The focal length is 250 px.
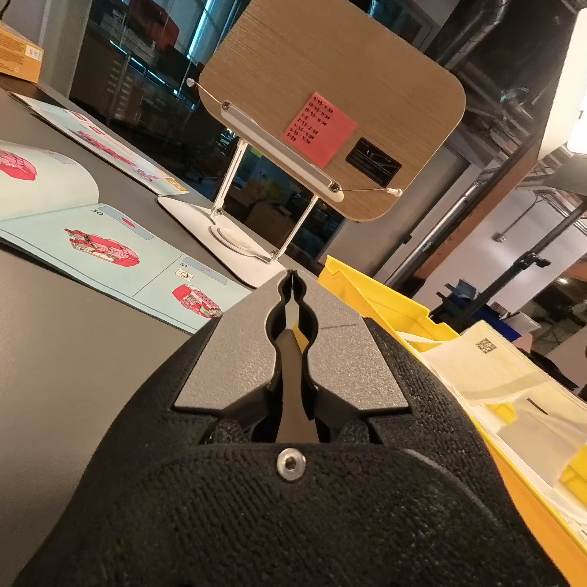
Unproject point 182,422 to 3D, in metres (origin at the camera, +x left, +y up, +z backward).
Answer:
(0.028, -0.032, -0.062)

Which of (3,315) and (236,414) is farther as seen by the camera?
(3,315)

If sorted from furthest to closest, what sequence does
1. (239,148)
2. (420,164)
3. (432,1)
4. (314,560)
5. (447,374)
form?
(432,1) → (239,148) → (420,164) → (447,374) → (314,560)

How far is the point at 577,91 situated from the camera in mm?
461

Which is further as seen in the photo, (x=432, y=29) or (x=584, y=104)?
(x=432, y=29)

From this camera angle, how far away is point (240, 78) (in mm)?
356

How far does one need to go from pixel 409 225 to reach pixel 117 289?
4303 mm

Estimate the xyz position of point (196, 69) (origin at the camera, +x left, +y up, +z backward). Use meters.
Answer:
(1.464, 3.363, -3.704)

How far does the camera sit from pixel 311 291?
112mm

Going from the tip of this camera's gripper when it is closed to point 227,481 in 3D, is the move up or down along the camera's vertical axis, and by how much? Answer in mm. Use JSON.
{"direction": "down", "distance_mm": 50}

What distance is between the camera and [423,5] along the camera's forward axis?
1957 mm

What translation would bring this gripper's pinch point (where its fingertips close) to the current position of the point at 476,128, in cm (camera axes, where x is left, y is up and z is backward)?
(-233.4, 209.8, -299.3)

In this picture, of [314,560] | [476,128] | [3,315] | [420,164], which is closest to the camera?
[314,560]

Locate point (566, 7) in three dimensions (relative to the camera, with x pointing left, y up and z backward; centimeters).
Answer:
(-214.6, 224.7, -193.7)

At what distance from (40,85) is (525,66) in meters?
3.701

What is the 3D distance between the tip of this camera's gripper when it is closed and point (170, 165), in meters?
4.130

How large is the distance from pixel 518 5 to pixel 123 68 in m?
3.833

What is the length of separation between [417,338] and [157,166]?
58.4cm

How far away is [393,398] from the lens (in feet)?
0.219

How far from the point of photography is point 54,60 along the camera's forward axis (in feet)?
7.785

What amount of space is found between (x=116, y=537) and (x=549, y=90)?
3.737 m

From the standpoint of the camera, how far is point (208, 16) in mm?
3782

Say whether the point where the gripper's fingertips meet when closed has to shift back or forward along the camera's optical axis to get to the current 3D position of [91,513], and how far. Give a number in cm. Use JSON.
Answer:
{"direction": "back", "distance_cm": 10.6}

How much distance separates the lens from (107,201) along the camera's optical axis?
0.939 ft

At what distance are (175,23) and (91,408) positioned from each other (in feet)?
14.972

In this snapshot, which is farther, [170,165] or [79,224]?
[170,165]

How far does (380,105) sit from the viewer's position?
0.344 m
